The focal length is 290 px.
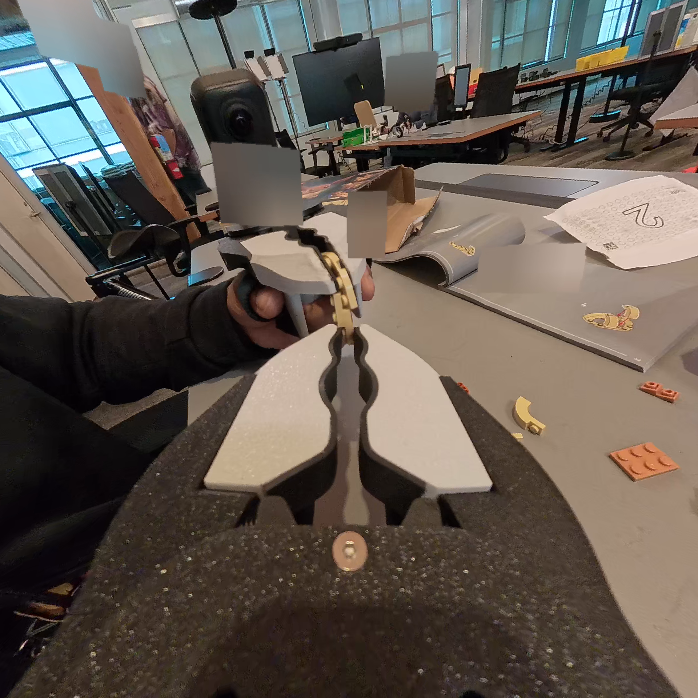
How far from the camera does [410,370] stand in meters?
0.098

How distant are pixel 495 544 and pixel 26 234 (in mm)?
4195

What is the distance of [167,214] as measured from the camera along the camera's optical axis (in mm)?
2164

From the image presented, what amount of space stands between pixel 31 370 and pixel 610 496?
0.435 meters

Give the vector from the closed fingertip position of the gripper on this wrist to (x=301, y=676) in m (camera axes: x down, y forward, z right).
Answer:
(0.051, -0.106, -0.006)

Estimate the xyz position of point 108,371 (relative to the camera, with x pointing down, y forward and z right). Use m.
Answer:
(0.023, 0.291, -0.239)

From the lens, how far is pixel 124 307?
0.305 metres

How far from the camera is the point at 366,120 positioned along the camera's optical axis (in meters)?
3.198

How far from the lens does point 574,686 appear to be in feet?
0.122

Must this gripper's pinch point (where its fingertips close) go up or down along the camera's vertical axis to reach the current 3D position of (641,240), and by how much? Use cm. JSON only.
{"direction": "up", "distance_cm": 10.8}

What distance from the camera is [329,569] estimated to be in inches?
1.87

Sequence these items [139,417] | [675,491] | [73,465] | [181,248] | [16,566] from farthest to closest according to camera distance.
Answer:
[181,248] > [139,417] > [73,465] > [16,566] > [675,491]

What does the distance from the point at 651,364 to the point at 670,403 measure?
0.112 feet

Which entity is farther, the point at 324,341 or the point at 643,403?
the point at 643,403

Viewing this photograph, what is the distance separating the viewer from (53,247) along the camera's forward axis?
9.990ft

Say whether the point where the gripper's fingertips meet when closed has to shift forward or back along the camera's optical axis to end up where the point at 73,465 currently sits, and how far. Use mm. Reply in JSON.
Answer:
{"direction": "forward", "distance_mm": 103}

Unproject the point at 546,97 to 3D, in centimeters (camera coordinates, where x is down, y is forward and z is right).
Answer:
(-396.5, 461.3, 311.2)

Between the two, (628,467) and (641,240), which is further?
(641,240)

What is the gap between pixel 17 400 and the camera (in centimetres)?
22.9

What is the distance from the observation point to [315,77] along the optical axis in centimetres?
442.0

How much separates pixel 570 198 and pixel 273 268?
0.543 meters

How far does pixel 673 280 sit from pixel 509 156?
5.101 meters

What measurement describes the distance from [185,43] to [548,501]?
7.455 metres

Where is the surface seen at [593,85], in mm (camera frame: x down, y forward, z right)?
(-4189, 4664, 3900)

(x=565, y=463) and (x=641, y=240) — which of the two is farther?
(x=641, y=240)

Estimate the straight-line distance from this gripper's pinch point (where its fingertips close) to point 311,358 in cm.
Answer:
4.5

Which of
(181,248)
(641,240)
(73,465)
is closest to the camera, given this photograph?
(73,465)
